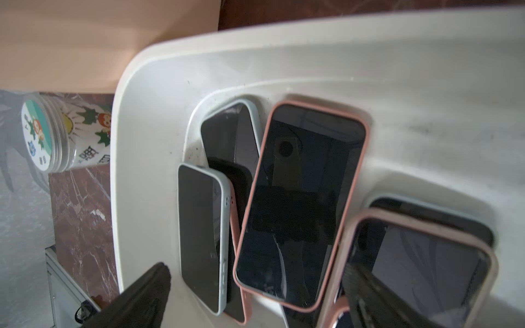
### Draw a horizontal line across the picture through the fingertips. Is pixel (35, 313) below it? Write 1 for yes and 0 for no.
1.

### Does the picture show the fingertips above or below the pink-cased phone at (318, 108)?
In the picture, the fingertips are below the pink-cased phone at (318, 108).

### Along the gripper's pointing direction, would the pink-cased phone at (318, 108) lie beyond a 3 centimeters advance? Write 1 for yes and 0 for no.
1

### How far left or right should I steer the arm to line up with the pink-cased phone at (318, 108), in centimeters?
4.4 centimeters to the right or so.

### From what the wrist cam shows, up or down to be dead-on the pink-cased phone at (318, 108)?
In the picture, up.

